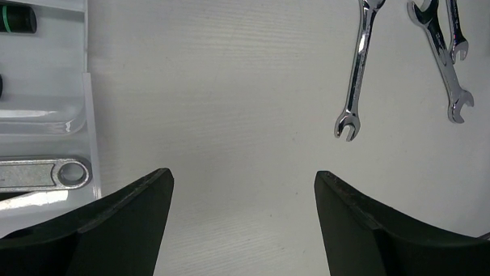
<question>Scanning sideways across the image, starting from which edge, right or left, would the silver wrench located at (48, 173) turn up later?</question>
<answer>right</answer>
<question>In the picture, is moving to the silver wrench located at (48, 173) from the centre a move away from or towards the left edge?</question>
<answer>towards</answer>
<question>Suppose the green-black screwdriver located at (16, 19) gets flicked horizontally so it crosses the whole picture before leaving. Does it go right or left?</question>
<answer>right</answer>
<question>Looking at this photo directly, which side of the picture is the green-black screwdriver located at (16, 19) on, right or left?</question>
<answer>left</answer>
